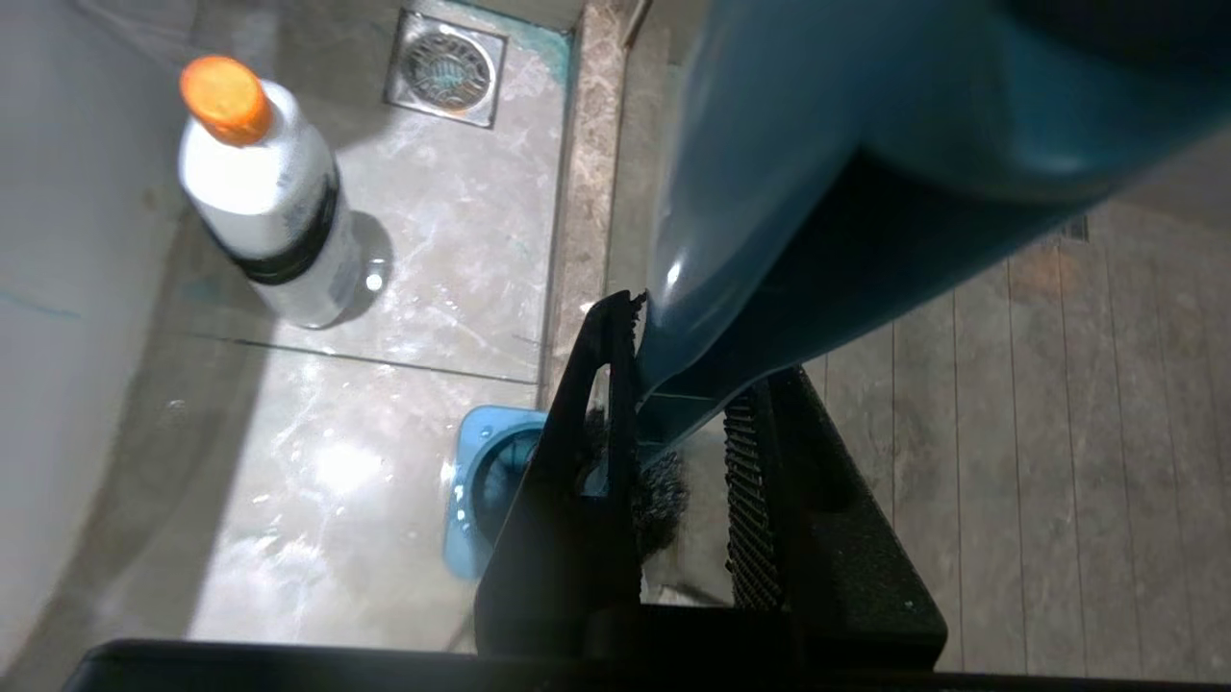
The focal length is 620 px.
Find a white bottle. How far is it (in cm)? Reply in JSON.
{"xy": [258, 169], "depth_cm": 29.0}
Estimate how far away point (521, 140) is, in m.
0.59
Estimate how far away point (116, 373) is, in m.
0.44
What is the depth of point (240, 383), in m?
0.48
